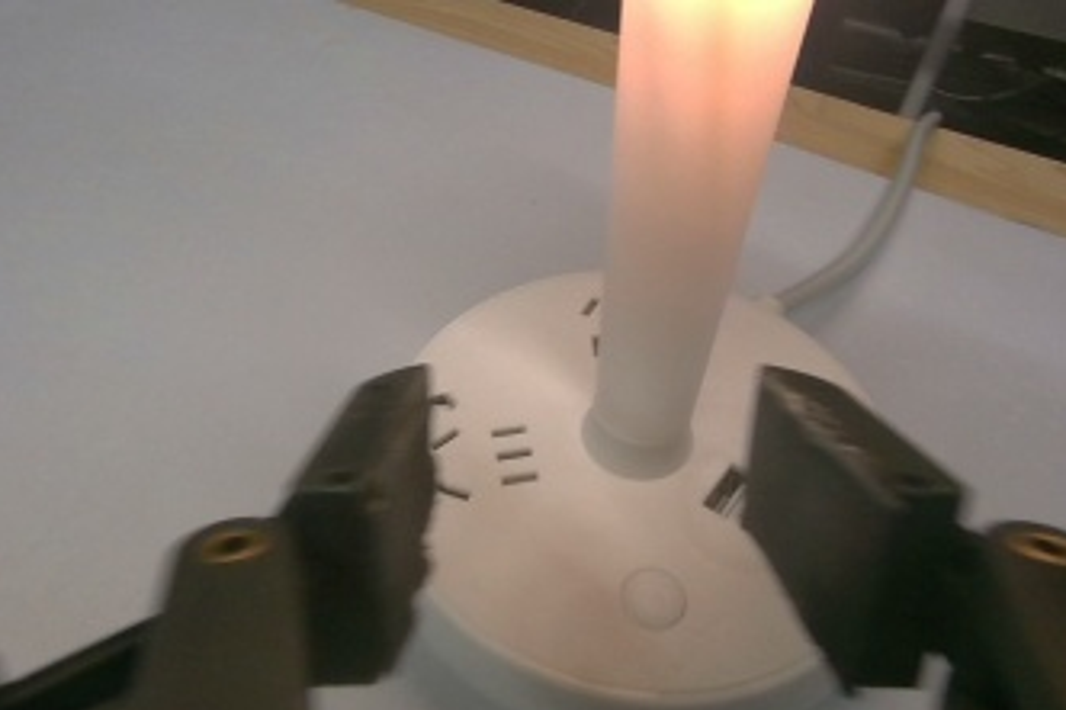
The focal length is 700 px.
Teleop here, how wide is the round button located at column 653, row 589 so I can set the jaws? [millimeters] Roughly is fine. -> 12 millimetres
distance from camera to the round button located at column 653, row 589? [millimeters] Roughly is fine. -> 134 millimetres
